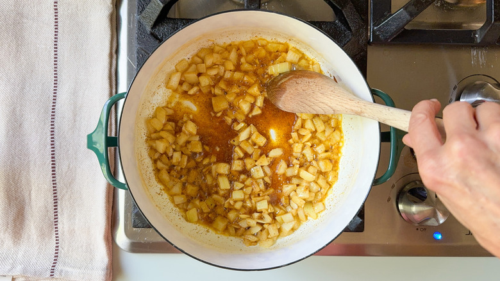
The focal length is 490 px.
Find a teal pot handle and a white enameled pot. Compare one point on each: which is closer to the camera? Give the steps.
Teal pot handle: pixel (106, 141), depth ≈ 51.5 cm
White enameled pot: pixel (156, 95), depth ≈ 58.5 cm
Depths: 51.5 < 58.5
Closer to the camera: teal pot handle
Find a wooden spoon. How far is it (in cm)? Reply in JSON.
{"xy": [331, 99], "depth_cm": 52.1}
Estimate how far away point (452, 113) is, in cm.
39.0
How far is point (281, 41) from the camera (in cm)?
59.9
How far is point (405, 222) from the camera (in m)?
0.62
